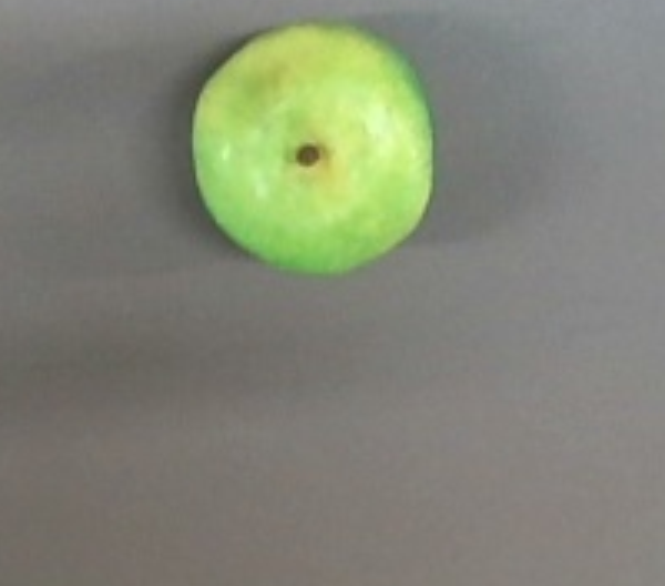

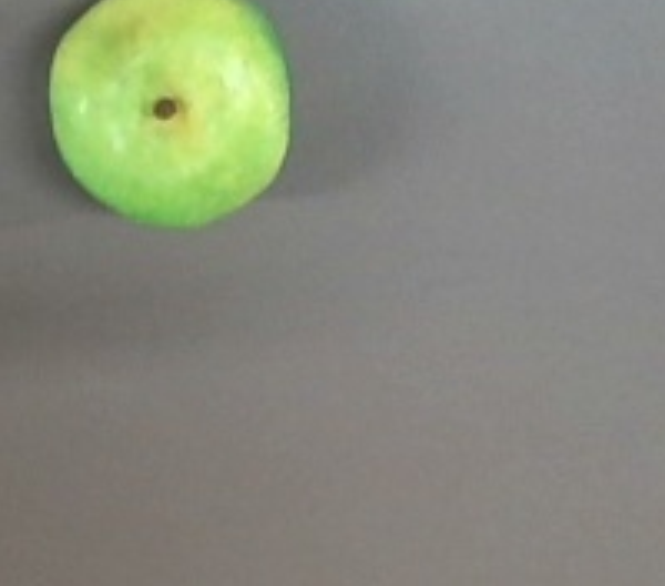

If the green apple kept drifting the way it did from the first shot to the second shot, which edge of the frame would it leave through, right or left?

left

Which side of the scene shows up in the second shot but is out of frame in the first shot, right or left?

right

